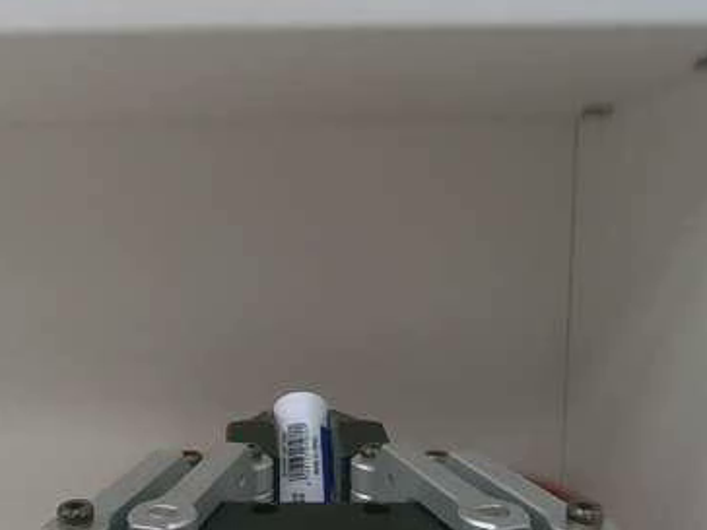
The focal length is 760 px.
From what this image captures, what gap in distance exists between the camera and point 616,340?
1.287ft

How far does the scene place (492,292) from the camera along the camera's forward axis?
1.555 ft

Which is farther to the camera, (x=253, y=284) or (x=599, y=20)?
(x=253, y=284)

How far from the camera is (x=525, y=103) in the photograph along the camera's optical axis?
39.5 cm

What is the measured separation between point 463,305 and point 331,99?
0.163 metres

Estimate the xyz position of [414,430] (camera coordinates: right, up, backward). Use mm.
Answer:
(37, -103, -481)

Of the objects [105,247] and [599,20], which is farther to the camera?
[105,247]

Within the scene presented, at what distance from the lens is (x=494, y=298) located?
0.474 metres

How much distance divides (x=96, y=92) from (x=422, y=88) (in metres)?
0.150

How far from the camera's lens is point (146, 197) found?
46.8 centimetres

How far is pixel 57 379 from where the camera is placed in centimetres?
47.7

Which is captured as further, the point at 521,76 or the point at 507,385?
the point at 507,385

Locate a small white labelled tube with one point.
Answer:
(303, 445)

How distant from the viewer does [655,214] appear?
34.7cm

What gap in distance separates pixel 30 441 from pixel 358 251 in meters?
0.250

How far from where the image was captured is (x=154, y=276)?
1.549 ft

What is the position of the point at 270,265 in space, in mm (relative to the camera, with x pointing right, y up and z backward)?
(-52, 0, -472)

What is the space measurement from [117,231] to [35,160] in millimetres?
70
